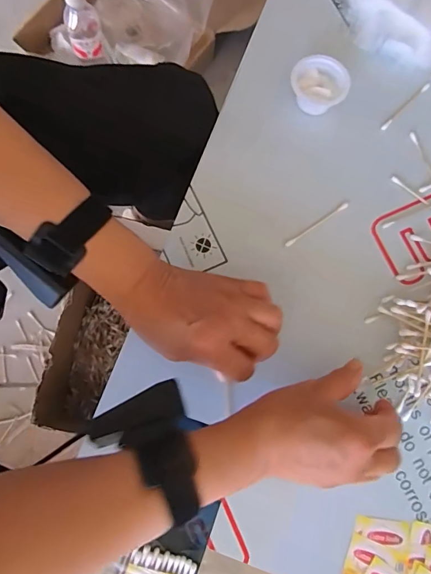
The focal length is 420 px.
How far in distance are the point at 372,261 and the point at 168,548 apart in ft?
0.990

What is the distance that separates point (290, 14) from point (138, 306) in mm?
361

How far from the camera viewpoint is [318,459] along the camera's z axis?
0.926 feet

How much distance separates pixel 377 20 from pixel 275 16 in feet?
0.343

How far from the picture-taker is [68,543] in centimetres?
22.0

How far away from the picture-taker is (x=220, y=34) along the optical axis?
87.0 centimetres

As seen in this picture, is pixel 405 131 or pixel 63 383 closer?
pixel 405 131

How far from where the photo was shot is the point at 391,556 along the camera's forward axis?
340mm

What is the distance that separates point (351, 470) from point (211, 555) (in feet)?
0.463

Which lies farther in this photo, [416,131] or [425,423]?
[416,131]

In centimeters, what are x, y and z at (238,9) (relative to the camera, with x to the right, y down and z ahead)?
(4.7, -57.2, 86.0)

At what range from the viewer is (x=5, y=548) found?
20.6 centimetres

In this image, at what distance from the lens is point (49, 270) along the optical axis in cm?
32.7

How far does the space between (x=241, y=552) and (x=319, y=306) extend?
0.215 metres

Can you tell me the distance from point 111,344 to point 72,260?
463mm

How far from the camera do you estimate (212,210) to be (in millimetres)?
398

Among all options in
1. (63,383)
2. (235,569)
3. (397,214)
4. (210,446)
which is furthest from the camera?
(63,383)

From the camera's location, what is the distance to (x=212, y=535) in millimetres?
343

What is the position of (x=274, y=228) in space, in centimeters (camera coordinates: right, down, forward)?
(5.5, -5.6, 39.6)

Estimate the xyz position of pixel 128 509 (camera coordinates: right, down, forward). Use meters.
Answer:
(-0.049, 0.125, 0.238)

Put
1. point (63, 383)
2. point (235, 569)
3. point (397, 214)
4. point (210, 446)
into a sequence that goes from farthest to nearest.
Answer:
point (63, 383) → point (397, 214) → point (235, 569) → point (210, 446)

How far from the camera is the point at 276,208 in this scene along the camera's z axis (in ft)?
1.322
